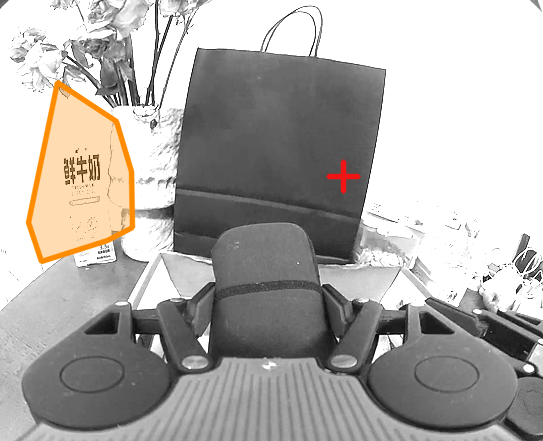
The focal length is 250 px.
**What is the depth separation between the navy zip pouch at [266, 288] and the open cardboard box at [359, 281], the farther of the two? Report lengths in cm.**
18.5 cm

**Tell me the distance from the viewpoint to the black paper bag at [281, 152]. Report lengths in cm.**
30.6 cm

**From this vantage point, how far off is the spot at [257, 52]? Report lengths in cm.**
26.8 cm

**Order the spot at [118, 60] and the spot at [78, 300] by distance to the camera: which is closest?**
The spot at [118, 60]

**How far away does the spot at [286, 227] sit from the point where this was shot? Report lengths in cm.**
17.8 cm

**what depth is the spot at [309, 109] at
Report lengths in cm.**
28.4 cm

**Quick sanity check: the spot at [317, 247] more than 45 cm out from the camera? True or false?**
False

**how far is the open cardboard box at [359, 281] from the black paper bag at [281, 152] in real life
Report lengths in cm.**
19.8 cm

